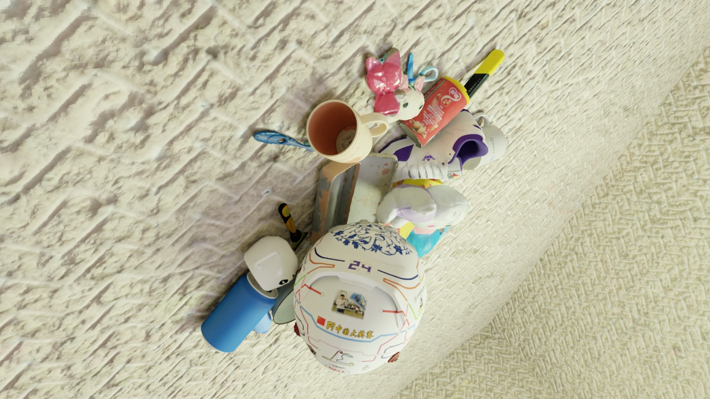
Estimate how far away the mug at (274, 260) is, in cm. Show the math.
Edge pixels: (258, 239), (285, 284)
Actual span across the view ≈ 8.8 cm
Apparent span = sqrt((285 - 258)^2 + (284 - 239)^2) = 52 px
Focal length ≈ 510 px
Distance = focal length * actual span / apparent span = 510 * 8.8 / 52 = 86.3 cm
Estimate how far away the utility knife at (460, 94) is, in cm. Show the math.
Edge pixels: (504, 55), (424, 135)
Actual span across the view ≈ 21.5 cm
Apparent span = sqrt((504 - 424)^2 + (135 - 55)^2) = 113 px
Distance = focal length * actual span / apparent span = 510 * 21.5 / 113 = 97.0 cm
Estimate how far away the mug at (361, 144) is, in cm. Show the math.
Edge pixels: (306, 128), (388, 128)
Actual span across the view ≈ 12.5 cm
Apparent span = 388 - 306 = 82 px
Distance = focal length * actual span / apparent span = 510 * 12.5 / 82 = 77.7 cm
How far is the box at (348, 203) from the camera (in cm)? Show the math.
Edge pixels: (394, 156), (312, 243)
Actual span across the view ≈ 22.4 cm
Apparent span = sqrt((394 - 312)^2 + (243 - 156)^2) = 120 px
Distance = focal length * actual span / apparent span = 510 * 22.4 / 120 = 95.2 cm
